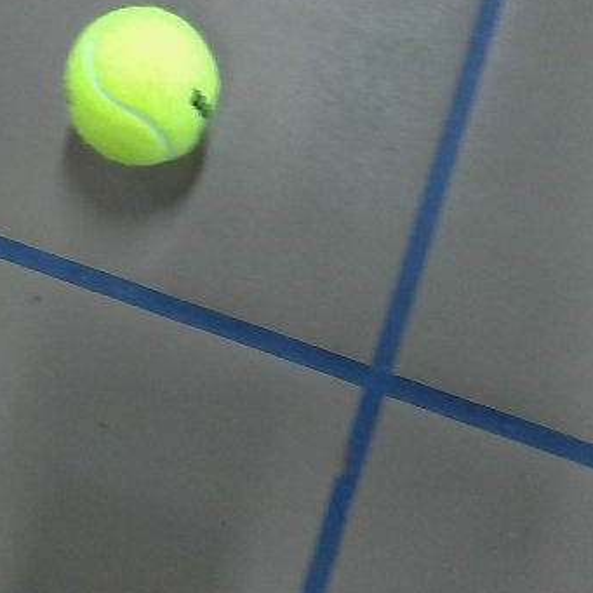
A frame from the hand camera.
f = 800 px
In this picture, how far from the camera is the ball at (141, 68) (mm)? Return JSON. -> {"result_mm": 322}
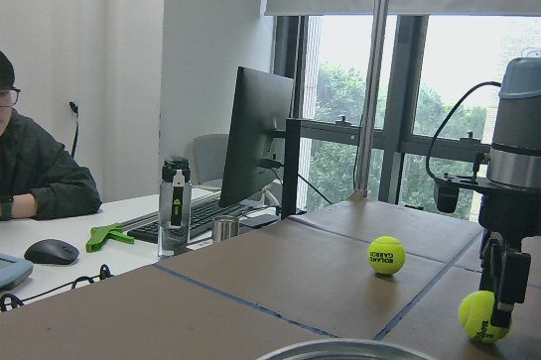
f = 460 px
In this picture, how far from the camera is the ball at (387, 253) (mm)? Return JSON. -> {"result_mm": 800}
